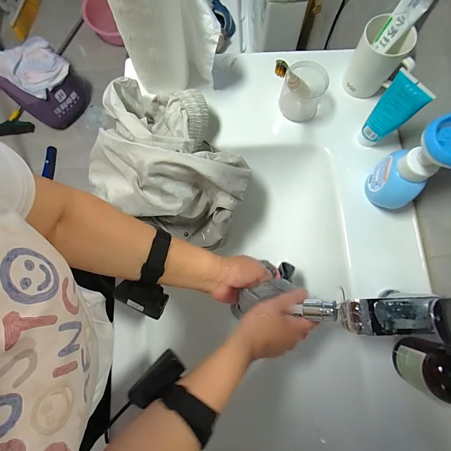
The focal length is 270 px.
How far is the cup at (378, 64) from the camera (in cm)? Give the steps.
Endpoints: (389, 13), (347, 93)
Actual span: about 15.7 cm
Span in pixels = sqrt((389 - 347)^2 + (93 - 13)^2) = 90 px
Distance = focal length * actual span / span in pixels = 270 * 15.7 / 90 = 47.1 cm
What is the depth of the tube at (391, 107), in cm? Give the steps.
Endpoints: (418, 80), (361, 145)
Actual span: about 13.9 cm
Span in pixels = sqrt((418 - 361)^2 + (145 - 80)^2) = 86 px
Distance = focal length * actual span / span in pixels = 270 * 13.9 / 86 = 43.6 cm
